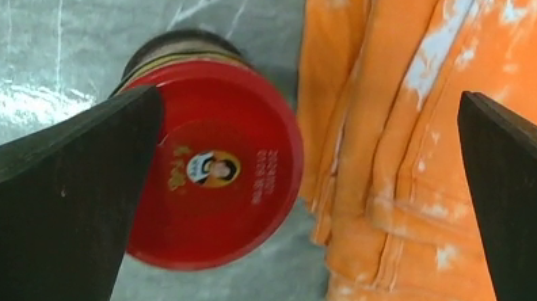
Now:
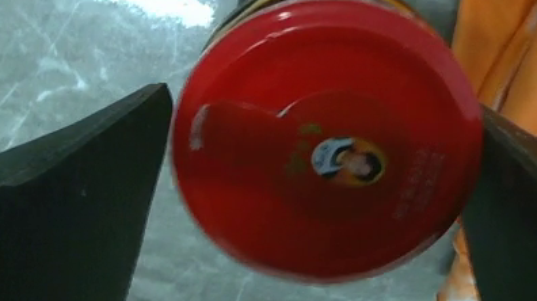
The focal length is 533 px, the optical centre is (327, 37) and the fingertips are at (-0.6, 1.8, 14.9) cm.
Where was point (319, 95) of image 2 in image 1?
[186, 126]
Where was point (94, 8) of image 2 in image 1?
out of view
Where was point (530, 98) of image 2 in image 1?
[360, 129]
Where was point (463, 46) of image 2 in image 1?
[307, 97]
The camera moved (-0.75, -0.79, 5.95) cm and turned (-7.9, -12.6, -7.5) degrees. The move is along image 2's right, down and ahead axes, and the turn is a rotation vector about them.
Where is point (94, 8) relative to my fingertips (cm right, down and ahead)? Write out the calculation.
Same point in image 1: out of view, so can't triangulate
Estimated depth ≈ 23.5 cm
Right of the camera = (x - centre x) * depth / focal length = (94 - 327) * 23.5 / 533 = -10.3 cm
Down from the camera = (y - centre y) * depth / focal length = (8 - 37) * 23.5 / 533 = -1.3 cm
Offset = (right, down, depth) - fingertips = (-10.3, -1.3, 23.5) - (-0.6, 1.8, 14.9) = (-9.7, -3.1, 8.6) cm
Would the fingertips close on that exact spot? no
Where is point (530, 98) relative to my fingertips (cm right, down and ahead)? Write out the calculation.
Same point in image 1: (360, 129)
Lens distortion: small
Corrected for the turn = (360, 129) rotated by (7.9, 12.6, 7.5) degrees = (472, 68)
Parallax in x = 472 - 530 = -58 px
Pixels from centre = 472 - 327 = 145 px
Depth = (focal length * move right - pixels from centre * move ahead) / parallax = (533 * (-0.75) - 145 * 5.95) / (-58) = (-399.75 - 862.75) / (-58) = -1262.5 / (-58) = 21.8 cm
Right of the camera = (x - centre x) * depth / focal length = (530 - 327) * 21.8 / 533 = 8.3 cm
Down from the camera = (y - centre y) * depth / focal length = (98 - 37) * 21.8 / 533 = 2.5 cm
Offset = (right, down, depth) - fingertips = (8.3, 2.5, 21.8) - (-0.6, 1.8, 14.9) = (8.9, 0.7, 6.9) cm
Would the fingertips close on that exact spot? no
